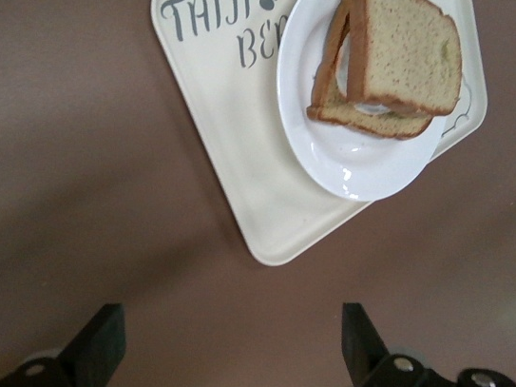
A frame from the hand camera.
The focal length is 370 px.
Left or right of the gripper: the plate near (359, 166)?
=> Right
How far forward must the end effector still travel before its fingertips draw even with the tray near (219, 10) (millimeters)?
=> 161 mm
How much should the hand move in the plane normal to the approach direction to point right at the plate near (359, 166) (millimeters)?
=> 118 mm right and 47 mm up
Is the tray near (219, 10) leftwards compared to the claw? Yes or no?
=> Yes
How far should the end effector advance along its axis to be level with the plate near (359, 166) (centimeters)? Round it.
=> 23 cm
